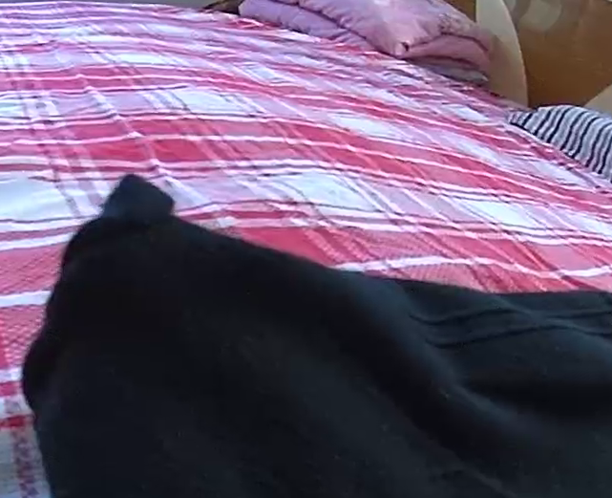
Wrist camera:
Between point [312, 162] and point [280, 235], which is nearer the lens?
Pretty sure it's point [280, 235].
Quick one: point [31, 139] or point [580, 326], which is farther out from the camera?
Point [31, 139] is the farther one.
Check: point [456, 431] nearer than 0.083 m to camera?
Nope.
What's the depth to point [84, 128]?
Approximately 0.342 m.
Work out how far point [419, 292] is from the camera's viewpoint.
Approximately 0.160 m.
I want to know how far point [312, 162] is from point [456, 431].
approx 0.268 m
